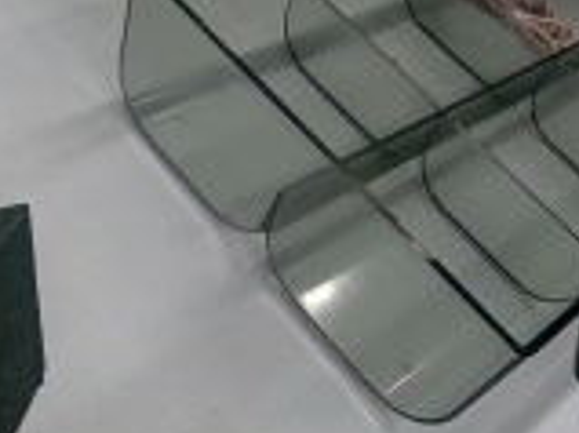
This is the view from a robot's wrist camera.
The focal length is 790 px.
Operator: ok so the box located at (438, 191) and the point at (245, 74), which one is further away from the camera in this shot
Robot: The box located at (438, 191), by depth.
Operator: ok so the point at (1, 271) and the point at (555, 194), which one is further away from the camera in this shot
Robot: The point at (555, 194), by depth.
Operator: ok so the point at (416, 260) and the point at (438, 231), which one is further away from the camera in this shot
Robot: The point at (438, 231), by depth.
